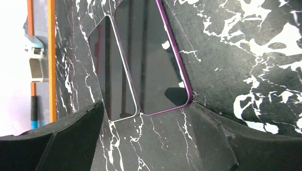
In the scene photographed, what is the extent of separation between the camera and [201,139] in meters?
0.115

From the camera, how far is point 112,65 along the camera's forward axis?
23.1 centimetres

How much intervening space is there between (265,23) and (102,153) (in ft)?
0.926

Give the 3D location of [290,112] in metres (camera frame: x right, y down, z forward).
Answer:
(0.097, 0.017, 0.104)

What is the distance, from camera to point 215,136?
0.304ft

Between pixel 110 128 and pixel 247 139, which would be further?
pixel 110 128

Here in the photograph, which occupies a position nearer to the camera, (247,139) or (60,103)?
(247,139)

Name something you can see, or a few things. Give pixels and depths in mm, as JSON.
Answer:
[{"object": "purple-rimmed phone", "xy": [153, 60], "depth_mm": 178}, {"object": "silver-rimmed phone", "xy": [112, 71], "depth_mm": 231}]

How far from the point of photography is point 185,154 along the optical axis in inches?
6.31

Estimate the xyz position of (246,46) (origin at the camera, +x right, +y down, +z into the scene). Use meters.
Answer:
(0.076, -0.031, 0.118)

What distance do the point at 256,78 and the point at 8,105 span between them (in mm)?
649

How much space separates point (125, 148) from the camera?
0.226 meters

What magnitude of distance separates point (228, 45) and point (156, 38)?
0.250 feet

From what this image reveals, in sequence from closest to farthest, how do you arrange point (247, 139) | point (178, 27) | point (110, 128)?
point (247, 139) < point (178, 27) < point (110, 128)

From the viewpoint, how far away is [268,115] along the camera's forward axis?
4.39 inches

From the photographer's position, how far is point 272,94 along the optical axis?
0.359ft

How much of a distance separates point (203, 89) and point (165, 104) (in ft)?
0.150

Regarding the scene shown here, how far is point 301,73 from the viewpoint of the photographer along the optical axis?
3.90 inches
